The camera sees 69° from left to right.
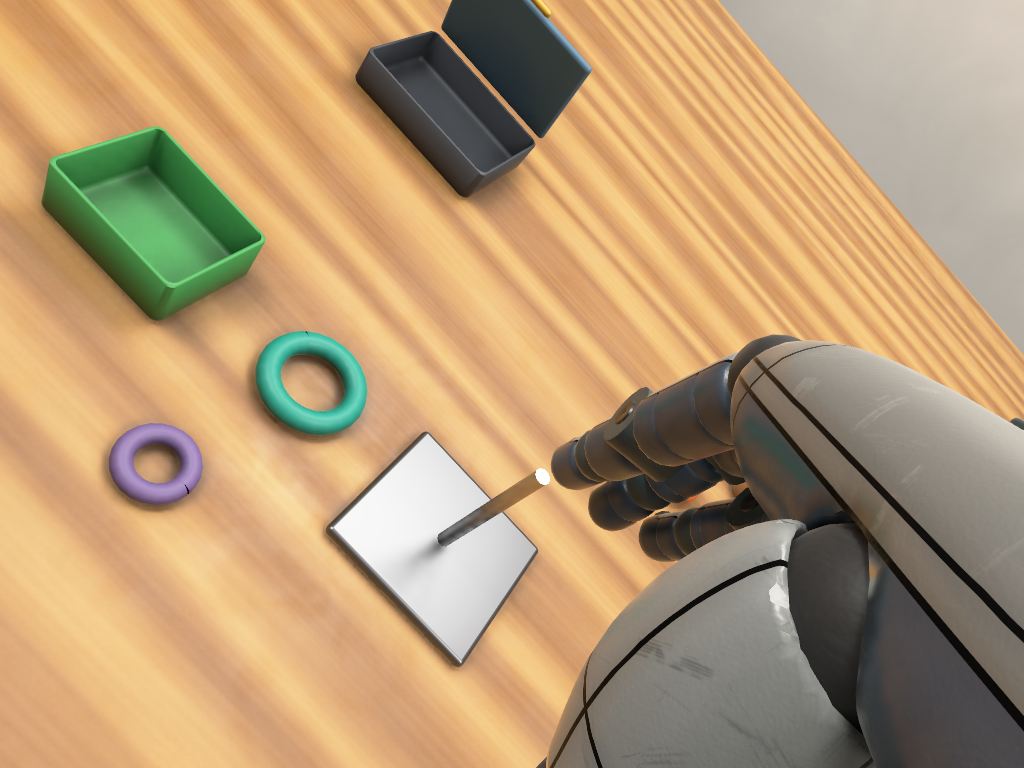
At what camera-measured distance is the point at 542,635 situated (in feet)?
1.665

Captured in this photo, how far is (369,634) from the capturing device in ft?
1.435

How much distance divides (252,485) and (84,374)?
11.0 centimetres

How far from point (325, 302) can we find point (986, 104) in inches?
72.07

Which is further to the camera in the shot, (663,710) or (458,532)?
(458,532)

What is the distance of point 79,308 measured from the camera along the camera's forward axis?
42.9 centimetres

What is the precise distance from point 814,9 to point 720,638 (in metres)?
2.090

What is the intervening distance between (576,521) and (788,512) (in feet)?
1.612

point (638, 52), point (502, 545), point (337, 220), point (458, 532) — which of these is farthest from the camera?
point (638, 52)

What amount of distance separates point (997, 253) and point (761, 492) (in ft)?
7.122

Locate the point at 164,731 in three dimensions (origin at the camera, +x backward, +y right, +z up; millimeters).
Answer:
(-356, -167, -167)

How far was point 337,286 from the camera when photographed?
1.799 feet

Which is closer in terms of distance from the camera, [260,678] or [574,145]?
[260,678]

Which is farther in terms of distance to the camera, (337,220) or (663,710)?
(337,220)

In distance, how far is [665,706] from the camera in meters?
0.079

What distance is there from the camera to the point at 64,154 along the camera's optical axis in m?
0.425

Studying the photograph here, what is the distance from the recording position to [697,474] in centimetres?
18.3

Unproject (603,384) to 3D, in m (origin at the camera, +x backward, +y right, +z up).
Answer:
(-0.674, 0.083, 0.000)

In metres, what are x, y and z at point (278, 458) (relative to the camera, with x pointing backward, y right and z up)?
(-0.457, -0.144, -0.046)

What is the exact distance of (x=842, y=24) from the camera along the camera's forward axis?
1.792 meters

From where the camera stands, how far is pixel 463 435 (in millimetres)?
551

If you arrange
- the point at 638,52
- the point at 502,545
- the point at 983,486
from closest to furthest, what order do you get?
the point at 983,486 → the point at 502,545 → the point at 638,52

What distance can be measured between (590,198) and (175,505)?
558 mm
